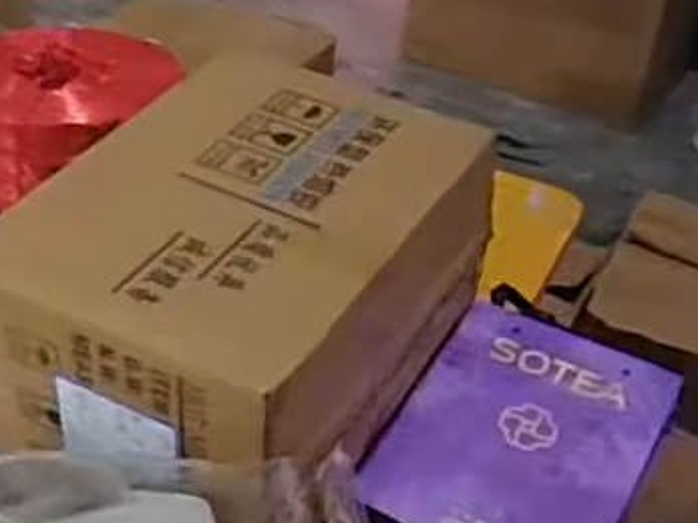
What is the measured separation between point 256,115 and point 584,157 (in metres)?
1.377

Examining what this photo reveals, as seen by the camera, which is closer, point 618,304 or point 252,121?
point 252,121

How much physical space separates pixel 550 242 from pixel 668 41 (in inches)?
47.22

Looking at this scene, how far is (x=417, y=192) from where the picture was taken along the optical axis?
2.922 feet

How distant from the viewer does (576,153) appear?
222.8 centimetres

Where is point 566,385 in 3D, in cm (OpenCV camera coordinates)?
(18.5, 10.5, 97.9)

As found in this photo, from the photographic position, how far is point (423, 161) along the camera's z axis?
924 mm

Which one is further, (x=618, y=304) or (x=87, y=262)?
(x=618, y=304)

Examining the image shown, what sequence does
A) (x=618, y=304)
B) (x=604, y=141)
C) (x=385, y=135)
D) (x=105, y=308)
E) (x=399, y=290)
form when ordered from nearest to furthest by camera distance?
(x=105, y=308) < (x=399, y=290) < (x=385, y=135) < (x=618, y=304) < (x=604, y=141)

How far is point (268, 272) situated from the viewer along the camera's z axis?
0.814 meters

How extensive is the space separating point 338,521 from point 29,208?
1.083 ft

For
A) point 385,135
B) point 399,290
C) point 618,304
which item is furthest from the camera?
point 618,304

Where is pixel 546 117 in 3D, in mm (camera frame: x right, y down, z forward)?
(390, -286, 2256)

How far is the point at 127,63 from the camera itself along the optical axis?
126.2 cm

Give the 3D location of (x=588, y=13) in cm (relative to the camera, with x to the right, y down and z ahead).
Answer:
(47.0, -48.9, 223.7)

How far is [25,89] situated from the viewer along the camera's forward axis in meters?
1.175

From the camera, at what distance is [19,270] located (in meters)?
0.785

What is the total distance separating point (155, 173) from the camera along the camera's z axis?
889 millimetres

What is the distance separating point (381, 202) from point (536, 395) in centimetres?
22.9

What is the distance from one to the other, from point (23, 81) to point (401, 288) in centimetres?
53.2

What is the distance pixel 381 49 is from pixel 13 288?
71.55 inches

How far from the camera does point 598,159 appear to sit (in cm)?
222.2

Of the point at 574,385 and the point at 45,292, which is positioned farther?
the point at 574,385
